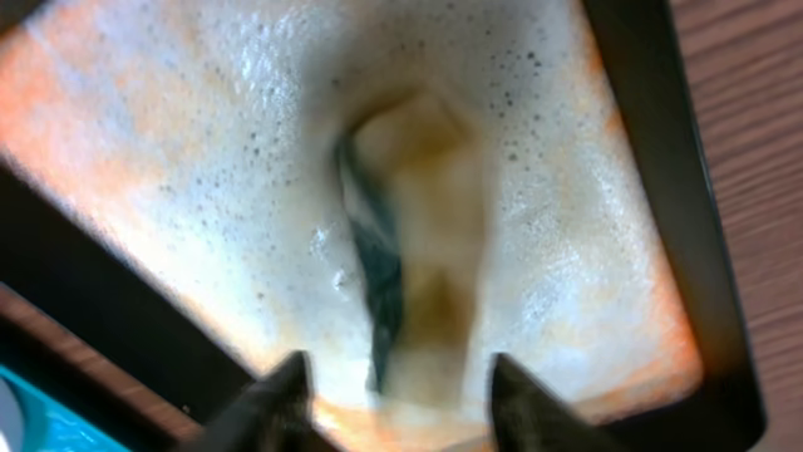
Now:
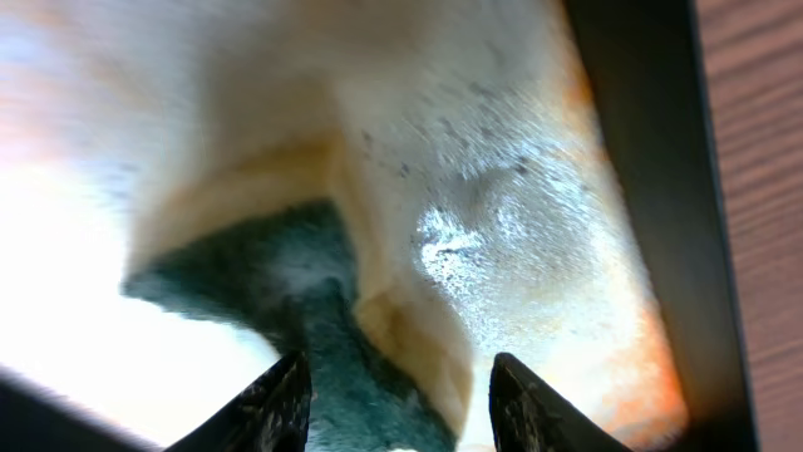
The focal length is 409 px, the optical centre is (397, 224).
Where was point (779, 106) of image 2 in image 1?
[769, 74]
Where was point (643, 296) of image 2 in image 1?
[653, 244]
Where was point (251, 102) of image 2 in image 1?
[338, 61]
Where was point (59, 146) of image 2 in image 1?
[194, 95]
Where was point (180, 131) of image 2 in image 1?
[283, 84]
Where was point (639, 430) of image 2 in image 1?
[658, 387]
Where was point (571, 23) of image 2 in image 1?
[585, 0]
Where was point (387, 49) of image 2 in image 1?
[442, 21]
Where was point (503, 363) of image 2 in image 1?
on the gripper
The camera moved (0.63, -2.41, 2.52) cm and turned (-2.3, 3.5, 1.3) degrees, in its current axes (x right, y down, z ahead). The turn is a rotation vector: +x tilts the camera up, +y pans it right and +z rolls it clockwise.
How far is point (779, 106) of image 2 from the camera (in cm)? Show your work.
In image 1: (769, 74)
Lens distortion: small
With the camera's turn undone = (769, 74) rotated by (2.3, -3.5, -1.3) degrees = (727, 55)
Disparity in x = 727 − 779 = -52 px
Pixels from centre = 727 − 397 = 330 px
Depth = (focal length × move right − pixels from centre × move ahead) ÷ disparity = (409 × 0.63 − 330 × 2.52) ÷ (-52) = (257.67 − 831.6) ÷ (-52) = -573.93 ÷ (-52) = 11.0 cm
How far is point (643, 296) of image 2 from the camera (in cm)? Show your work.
In image 1: (653, 244)
Lens distortion: small
With the camera's turn undone = (653, 244) rotated by (2.3, -3.5, -1.3) degrees = (619, 222)
Disparity in y = 222 − 296 = -74 px
Pixels from centre = 222 − 224 = -2 px
Depth = (focal length × move down − pixels from centre × move ahead) ÷ disparity = (409 × (-2.41) − (-2) × 2.52) ÷ (-74) = (-985.69 − (-5.04)) ÷ (-74) = -980.65 ÷ (-74) = 13.3 cm
